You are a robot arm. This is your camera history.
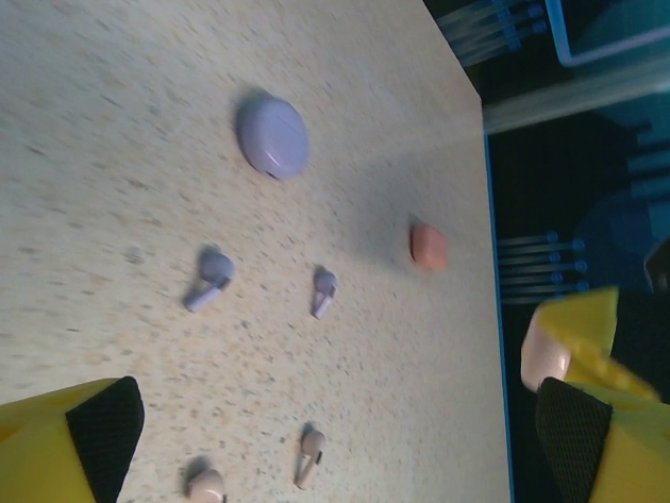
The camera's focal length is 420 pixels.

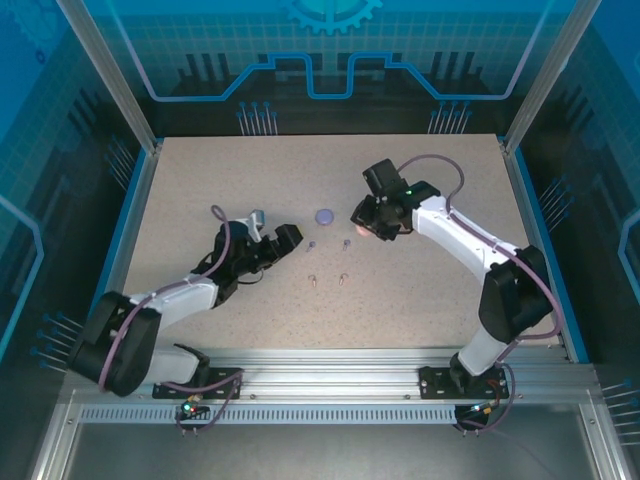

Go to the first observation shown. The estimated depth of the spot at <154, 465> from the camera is 17.6 cm.
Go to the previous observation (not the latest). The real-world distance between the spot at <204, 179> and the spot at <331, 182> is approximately 12.1 cm.
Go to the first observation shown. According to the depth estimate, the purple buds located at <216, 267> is 20.6 cm from the camera.
